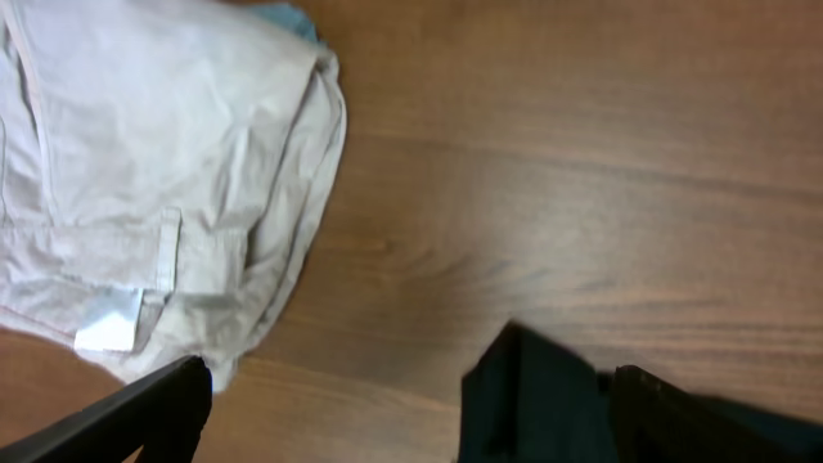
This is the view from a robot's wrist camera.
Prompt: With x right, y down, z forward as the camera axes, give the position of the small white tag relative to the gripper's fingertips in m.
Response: -0.201, 0.031, 0.178

